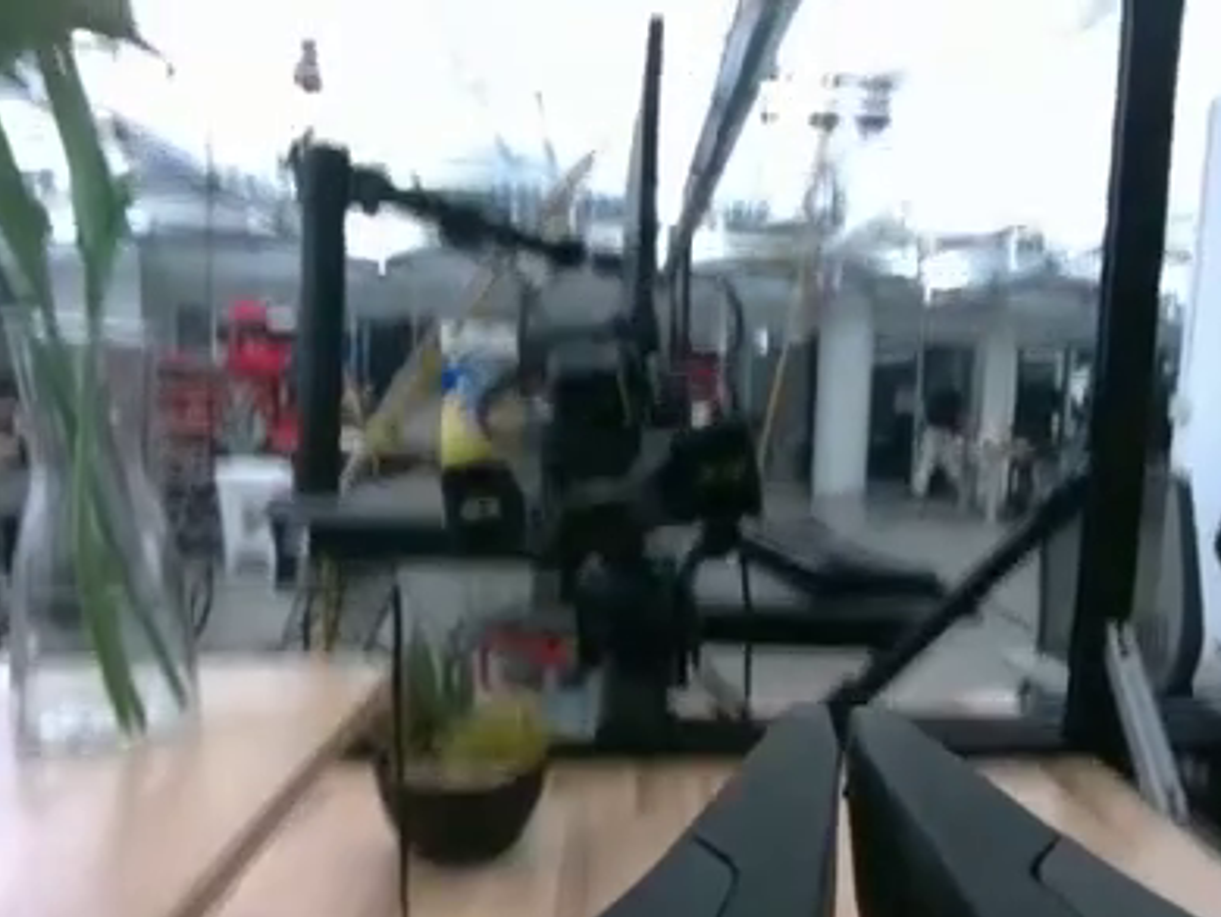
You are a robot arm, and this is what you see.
Q: Give an estimate of the overall length of the vase at (104, 671).
A) 14.7 cm B) 8.1 cm
A: A)
Q: What depth does the camera see the vase at (104, 671) at?
A) 36.0 cm B) 104.9 cm C) 61.4 cm
A: A)
